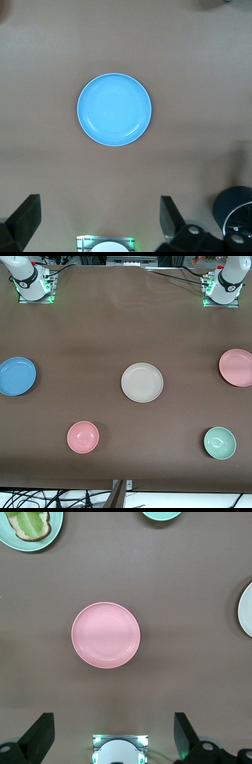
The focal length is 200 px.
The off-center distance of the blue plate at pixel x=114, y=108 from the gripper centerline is 0.01m to the right.
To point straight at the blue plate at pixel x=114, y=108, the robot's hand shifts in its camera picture up.
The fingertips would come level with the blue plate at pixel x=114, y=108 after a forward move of 0.41m.
